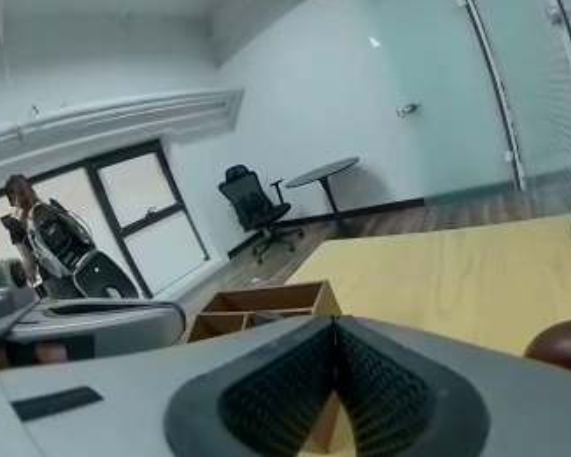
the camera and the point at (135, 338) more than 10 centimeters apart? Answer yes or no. Yes
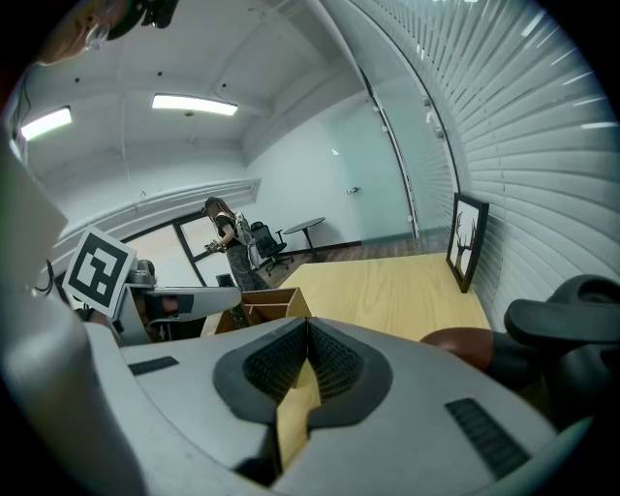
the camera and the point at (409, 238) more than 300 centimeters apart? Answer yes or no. No
